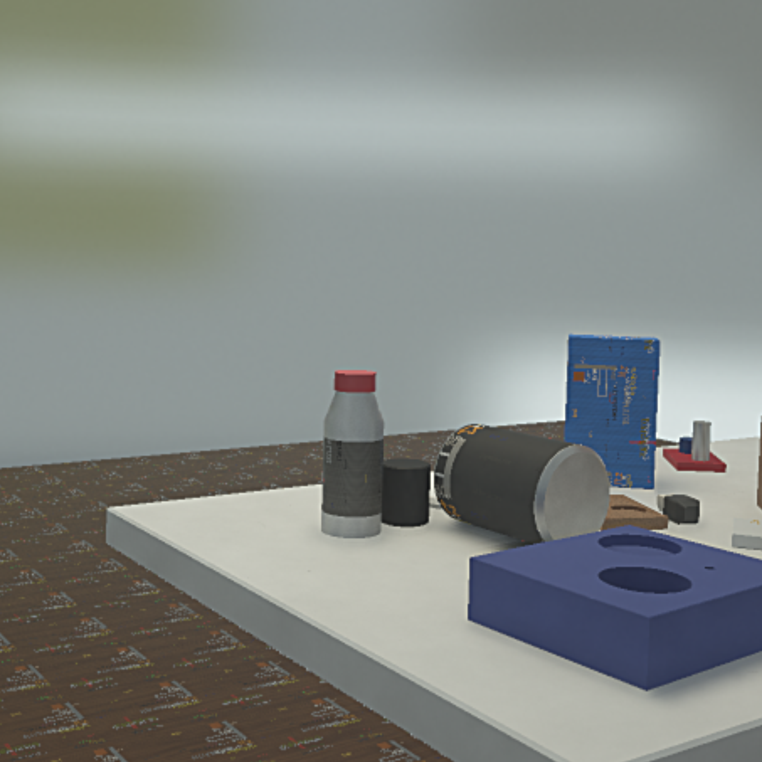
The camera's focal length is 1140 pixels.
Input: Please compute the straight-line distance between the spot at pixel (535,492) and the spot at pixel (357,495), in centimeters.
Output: 12.6
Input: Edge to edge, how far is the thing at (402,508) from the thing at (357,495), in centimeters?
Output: 1.1
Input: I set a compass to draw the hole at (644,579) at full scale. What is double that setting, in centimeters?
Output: 4.8
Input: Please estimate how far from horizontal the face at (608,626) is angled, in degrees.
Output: 90
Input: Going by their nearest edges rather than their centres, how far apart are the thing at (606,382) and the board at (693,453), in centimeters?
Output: 7.7
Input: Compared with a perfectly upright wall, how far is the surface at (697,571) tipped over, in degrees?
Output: 90
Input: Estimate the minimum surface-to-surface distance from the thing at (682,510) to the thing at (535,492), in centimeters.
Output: 9.5
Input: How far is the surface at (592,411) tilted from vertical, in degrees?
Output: 0
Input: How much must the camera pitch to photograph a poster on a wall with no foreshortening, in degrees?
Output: 7
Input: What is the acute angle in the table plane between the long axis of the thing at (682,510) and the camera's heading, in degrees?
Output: 17
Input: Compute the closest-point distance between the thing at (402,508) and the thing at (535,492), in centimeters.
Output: 0.4
